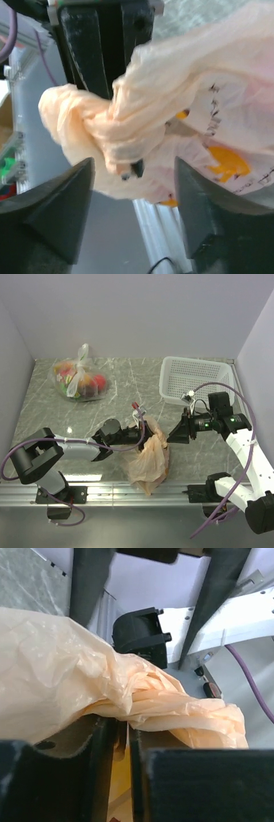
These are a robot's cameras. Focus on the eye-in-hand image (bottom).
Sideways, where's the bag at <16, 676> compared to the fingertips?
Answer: Roughly 0.039 metres to the left for the bag at <16, 676>.
